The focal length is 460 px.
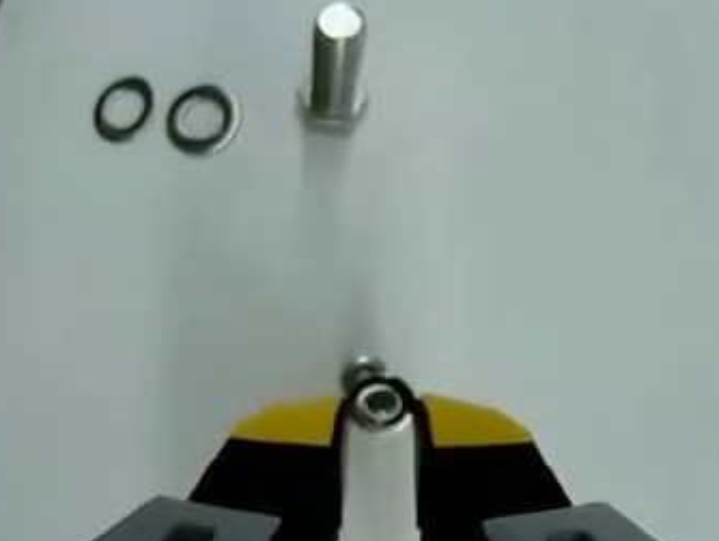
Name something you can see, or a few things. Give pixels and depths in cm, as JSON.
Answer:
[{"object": "small washer", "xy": [373, 408], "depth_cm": 12.3}, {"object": "large bolt", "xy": [334, 61], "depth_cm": 15.0}]

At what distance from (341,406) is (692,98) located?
0.29m

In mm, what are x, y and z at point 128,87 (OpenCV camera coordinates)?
(-116, -86, 192)

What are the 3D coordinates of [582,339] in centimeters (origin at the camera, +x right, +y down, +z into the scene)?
(10.4, 3.6, 19.7)

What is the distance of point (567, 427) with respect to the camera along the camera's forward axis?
191mm

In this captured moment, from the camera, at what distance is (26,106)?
0.18 meters

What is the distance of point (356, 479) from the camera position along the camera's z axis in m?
0.18

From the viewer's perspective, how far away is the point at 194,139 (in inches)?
7.54

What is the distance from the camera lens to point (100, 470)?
6.67 inches

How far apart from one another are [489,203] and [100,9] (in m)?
0.24

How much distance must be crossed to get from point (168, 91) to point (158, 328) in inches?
4.38

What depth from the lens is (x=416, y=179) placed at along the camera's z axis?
199mm

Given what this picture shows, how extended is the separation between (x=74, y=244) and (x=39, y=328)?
0.04m

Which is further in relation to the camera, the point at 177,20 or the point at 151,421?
the point at 177,20

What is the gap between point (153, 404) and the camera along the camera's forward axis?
17.6 cm

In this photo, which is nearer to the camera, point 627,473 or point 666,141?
point 627,473

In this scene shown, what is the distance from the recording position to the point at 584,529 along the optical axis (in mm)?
60
